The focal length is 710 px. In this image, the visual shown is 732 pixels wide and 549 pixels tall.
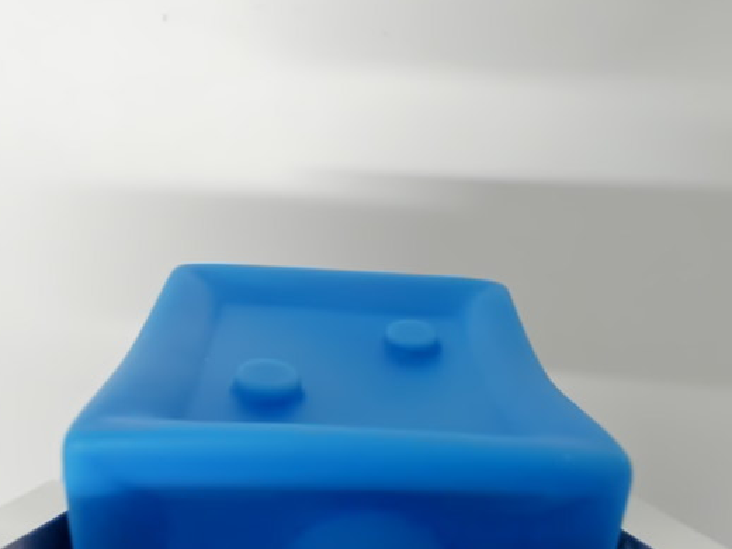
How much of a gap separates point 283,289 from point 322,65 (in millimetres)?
93

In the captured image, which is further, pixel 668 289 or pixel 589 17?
pixel 668 289

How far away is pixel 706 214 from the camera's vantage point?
0.196 m

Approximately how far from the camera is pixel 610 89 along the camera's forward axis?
0.185 metres

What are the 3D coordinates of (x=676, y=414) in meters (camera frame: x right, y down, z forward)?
(0.092, 0.041, 0.215)

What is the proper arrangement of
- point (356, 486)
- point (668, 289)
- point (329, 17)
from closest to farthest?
point (356, 486)
point (329, 17)
point (668, 289)

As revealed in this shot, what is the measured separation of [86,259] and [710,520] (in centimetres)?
20.3

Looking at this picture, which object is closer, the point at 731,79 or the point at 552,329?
the point at 731,79

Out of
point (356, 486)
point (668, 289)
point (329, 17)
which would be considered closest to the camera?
point (356, 486)

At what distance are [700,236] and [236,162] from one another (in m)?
0.128

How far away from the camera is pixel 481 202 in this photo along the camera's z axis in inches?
7.63

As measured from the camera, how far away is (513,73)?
183 millimetres

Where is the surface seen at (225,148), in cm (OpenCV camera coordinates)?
(-3.7, -3.4, 18.8)

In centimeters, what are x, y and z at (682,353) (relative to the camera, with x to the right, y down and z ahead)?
(9.1, 2.3, 20.9)

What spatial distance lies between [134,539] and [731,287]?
18.0 cm

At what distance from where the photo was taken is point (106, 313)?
0.202 m

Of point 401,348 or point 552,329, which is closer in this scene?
point 401,348

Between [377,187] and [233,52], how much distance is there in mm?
51

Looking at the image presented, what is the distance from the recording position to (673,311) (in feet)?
0.671

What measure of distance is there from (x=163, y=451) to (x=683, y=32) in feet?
0.548

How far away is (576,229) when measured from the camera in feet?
0.645

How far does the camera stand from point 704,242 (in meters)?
0.198

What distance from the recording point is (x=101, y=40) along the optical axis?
0.179m
